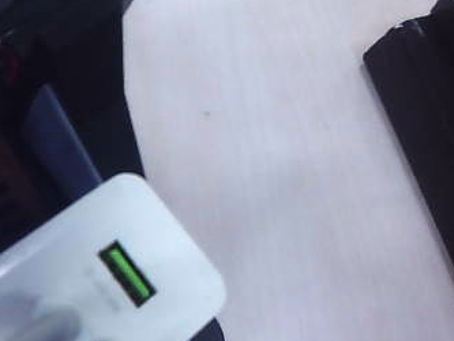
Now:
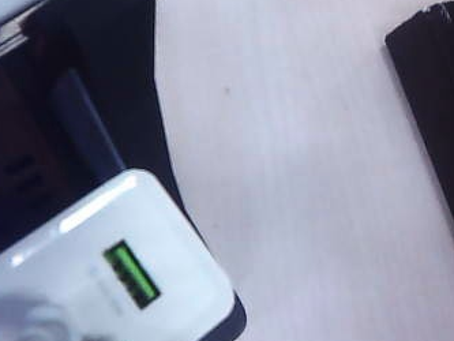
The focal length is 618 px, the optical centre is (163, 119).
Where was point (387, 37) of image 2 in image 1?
[365, 55]
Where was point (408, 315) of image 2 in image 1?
[399, 336]
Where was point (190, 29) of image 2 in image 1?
[169, 55]
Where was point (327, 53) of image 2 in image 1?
[306, 74]
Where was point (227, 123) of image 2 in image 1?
[207, 146]
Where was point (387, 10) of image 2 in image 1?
[365, 29]
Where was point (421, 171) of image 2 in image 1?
[406, 188]
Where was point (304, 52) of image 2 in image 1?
[283, 74]
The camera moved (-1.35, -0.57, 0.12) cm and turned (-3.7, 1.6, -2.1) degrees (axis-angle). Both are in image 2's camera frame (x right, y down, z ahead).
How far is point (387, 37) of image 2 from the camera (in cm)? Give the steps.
Same point in image 1: (365, 55)
Lens distortion: small
With the camera's turn undone = (365, 55) rotated by (3.7, -1.6, 2.1) degrees = (351, 22)
Parallax in x = 351 − 387 = -36 px
Pixels from centre = 351 − 163 = 188 px
Depth = (focal length × move right − pixels from centre × move ahead) / parallax = (618 × (-1.35) − 188 × 0.12) / (-36) = (-834.3 − 22.56) / (-36) = -856.86 / (-36) = 23.8 cm
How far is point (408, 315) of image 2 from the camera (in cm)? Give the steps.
Same point in image 1: (399, 336)
Lens distortion: small
With the camera's turn undone = (399, 336) rotated by (3.7, -1.6, 2.1) degrees = (368, 298)
Parallax in x = 368 − 408 = -40 px
Pixels from centre = 368 − 163 = 205 px
Depth = (focal length × move right − pixels from centre × move ahead) / parallax = (618 × (-1.35) − 205 × 0.12) / (-40) = (-834.3 − 24.6) / (-40) = -858.9 / (-40) = 21.5 cm
